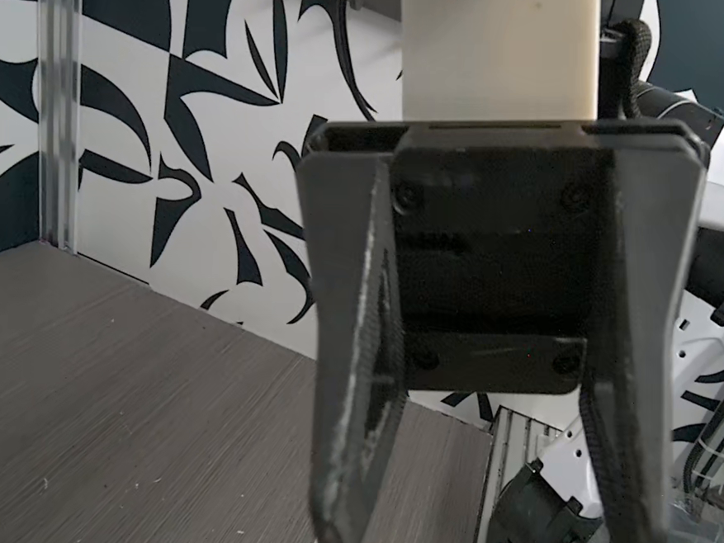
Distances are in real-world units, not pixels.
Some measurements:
Prompt: How far would I have to move to get from the spot at <695, 8> to the spot at <184, 99> in a straight line? Reply in plain English.
Response: Around 652 millimetres.

Prompt: Please determine how far apart the spot at <51, 1> and the spot at <117, 172> are. Reply in plain English.
Response: About 209 millimetres apart.

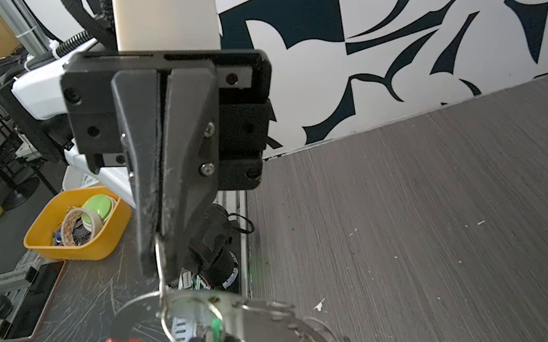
Prompt: How far would I have to move to get from the spot at <362, 29> to the spot at <247, 284> in a straight line? Reply in plain English.
Response: Around 480 millimetres.

Prompt: Please determine how far apart the spot at <251, 126> and the spot at <107, 218> are. Reply in plain English.
Response: About 620 millimetres apart.

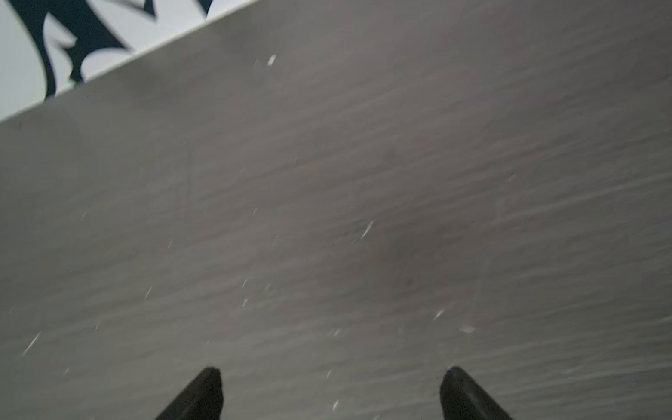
Prompt: How far would I have to move to get from the spot at <404, 337> to the spot at <585, 225> in a straight line? Reply in plain English.
Response: Around 131 millimetres.

Prompt: Please determine how far apart the spot at <140, 159> and the spot at <130, 102> are. Reply in plain English.
Response: About 100 millimetres apart.

